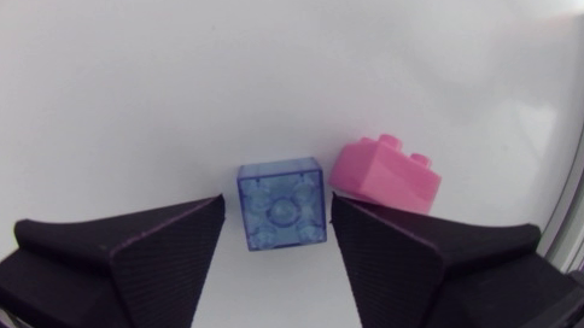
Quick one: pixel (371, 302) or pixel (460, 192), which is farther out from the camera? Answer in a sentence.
I'd go with pixel (460, 192).
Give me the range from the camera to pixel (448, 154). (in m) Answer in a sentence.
It's roughly 0.123 metres from the lens.
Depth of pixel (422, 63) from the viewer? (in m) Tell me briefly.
About 0.110 metres.
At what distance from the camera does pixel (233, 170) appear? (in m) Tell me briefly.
Depth: 0.114 metres.
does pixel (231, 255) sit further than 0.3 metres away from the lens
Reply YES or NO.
NO
